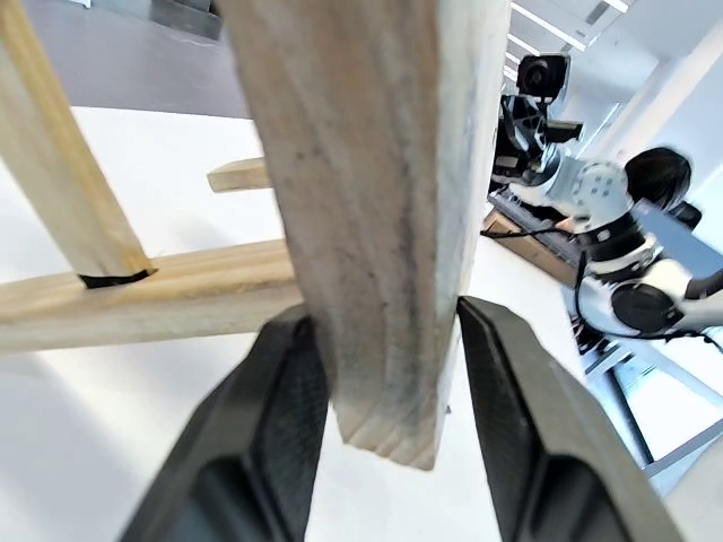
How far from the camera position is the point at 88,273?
0.128m

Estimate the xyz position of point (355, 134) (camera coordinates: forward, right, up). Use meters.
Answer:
(0.058, -0.004, 0.026)

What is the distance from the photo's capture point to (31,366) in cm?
19.2

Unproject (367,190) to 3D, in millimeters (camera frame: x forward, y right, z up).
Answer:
(62, -2, 18)

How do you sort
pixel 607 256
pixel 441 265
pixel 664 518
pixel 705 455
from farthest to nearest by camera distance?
pixel 607 256 > pixel 705 455 > pixel 441 265 > pixel 664 518

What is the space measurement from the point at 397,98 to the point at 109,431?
228 mm

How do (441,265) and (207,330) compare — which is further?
(207,330)

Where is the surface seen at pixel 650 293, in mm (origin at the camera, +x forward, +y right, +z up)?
(370, 290, -5)

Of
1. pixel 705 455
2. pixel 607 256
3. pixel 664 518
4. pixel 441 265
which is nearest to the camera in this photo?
pixel 664 518

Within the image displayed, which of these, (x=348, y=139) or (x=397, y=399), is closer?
(x=348, y=139)

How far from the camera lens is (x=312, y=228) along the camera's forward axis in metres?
0.068

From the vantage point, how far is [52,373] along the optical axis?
0.195 metres

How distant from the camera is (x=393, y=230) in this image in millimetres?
65

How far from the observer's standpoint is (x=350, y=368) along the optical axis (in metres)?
0.086

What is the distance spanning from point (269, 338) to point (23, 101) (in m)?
0.108

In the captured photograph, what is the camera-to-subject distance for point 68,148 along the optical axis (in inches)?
4.24

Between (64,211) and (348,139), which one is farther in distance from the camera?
(64,211)

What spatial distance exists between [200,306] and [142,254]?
0.129 feet

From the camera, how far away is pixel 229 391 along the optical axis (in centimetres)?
6.1

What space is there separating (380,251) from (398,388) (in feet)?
0.128

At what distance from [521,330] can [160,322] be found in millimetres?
118

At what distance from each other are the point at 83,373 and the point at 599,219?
0.468 meters

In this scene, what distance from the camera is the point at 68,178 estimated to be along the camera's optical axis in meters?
0.110
